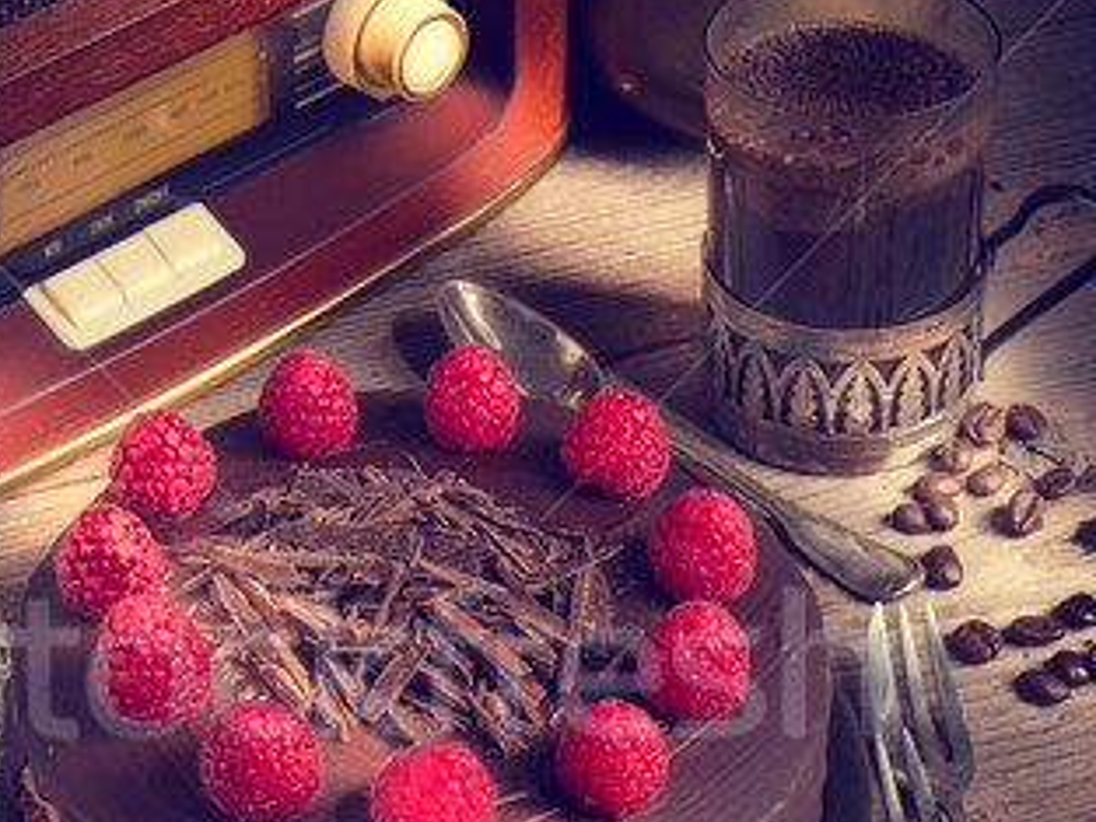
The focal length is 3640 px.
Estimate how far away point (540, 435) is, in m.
0.841
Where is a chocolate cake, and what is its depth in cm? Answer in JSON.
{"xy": [411, 666], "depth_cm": 77.3}
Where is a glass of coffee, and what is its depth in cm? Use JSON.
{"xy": [845, 215], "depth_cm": 86.3}
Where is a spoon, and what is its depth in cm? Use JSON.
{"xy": [583, 379], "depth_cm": 92.2}
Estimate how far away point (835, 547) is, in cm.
87.9
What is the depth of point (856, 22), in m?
0.896
